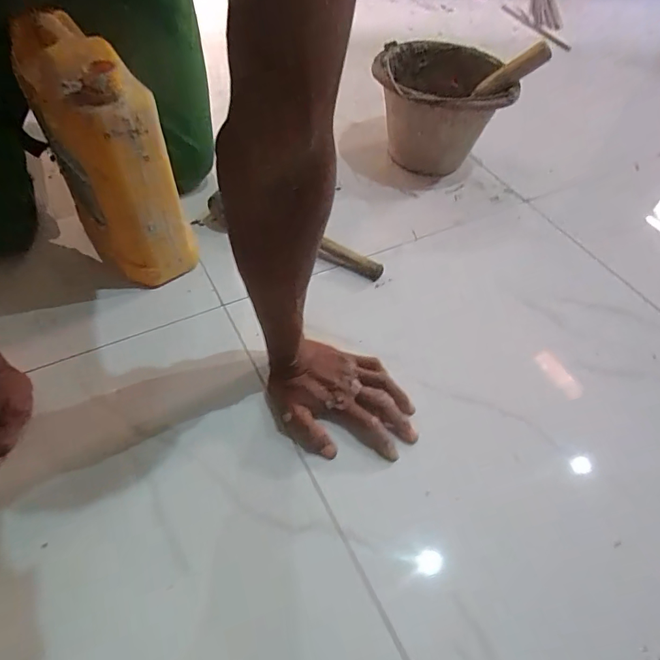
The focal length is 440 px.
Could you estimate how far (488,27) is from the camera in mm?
1550

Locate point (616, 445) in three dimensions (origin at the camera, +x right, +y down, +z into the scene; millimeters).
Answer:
(379, 153, 588)

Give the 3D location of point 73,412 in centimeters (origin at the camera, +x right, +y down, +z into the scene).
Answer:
(-30.7, 9.9, 53.1)

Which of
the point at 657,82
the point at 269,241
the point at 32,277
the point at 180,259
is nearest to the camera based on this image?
the point at 269,241

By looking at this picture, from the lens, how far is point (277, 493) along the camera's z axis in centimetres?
50.2

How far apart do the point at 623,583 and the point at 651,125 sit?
1374 mm

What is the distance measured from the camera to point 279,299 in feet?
1.405

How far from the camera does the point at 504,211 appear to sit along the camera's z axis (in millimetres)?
838

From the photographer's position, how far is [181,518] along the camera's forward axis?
0.477 meters

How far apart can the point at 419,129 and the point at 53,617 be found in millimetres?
873

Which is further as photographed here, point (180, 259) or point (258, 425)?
point (180, 259)

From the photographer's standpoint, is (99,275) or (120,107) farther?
(99,275)

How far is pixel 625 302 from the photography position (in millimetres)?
718

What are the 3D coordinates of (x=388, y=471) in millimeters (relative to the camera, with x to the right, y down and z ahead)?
(67, 164, 516)

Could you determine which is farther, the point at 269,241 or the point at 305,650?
the point at 305,650

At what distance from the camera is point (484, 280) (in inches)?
29.97

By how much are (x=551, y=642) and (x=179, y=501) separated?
0.406m

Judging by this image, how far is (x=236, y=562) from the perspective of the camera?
46.2cm

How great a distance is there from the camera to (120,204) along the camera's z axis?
1.825 ft

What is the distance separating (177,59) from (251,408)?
527 mm

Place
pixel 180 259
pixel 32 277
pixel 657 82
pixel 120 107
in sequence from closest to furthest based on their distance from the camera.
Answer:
1. pixel 120 107
2. pixel 180 259
3. pixel 32 277
4. pixel 657 82

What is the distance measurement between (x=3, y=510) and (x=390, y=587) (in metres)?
0.405

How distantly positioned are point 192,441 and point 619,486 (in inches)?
20.76
